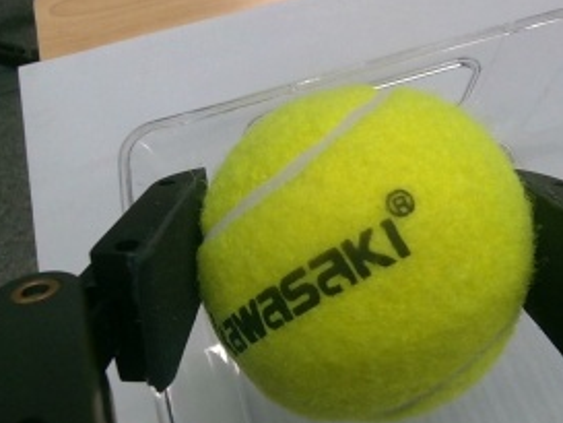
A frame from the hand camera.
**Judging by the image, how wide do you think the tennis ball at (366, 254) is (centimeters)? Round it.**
7 cm.

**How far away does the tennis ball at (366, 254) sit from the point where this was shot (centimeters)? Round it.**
8 cm.

